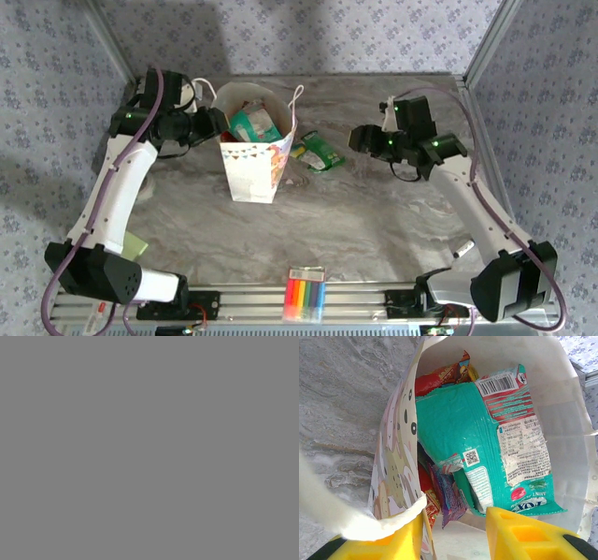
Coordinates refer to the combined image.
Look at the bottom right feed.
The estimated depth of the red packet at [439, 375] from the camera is 180 millimetres.
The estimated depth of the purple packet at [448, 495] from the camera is 192 millimetres.
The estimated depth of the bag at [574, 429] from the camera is 180 millimetres.
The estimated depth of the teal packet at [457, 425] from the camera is 147 millimetres.
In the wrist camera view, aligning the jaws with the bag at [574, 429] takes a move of 121 millimetres right and 11 millimetres up.
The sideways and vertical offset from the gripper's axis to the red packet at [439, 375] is 14 millimetres left and 58 millimetres up.
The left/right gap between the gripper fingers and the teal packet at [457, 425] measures 4 millimetres right.
